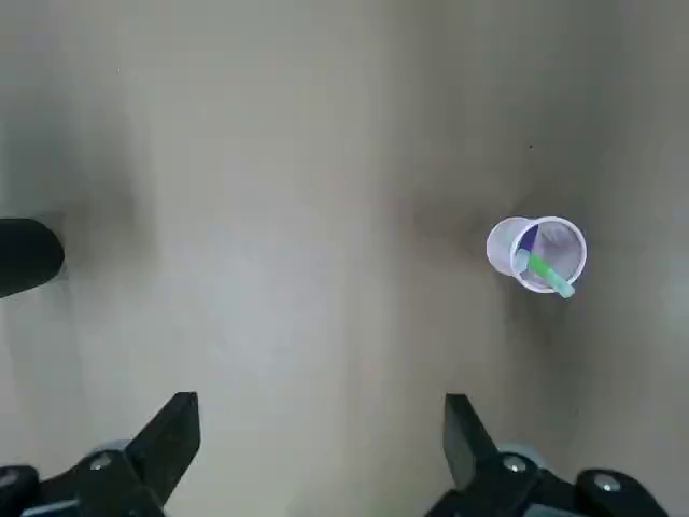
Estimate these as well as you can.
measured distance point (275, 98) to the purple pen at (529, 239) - 377 mm.
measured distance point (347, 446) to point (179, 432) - 546 mm.
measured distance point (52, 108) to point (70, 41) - 88 mm.
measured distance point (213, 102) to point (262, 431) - 468 mm.
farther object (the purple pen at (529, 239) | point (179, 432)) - The purple pen at (529, 239).
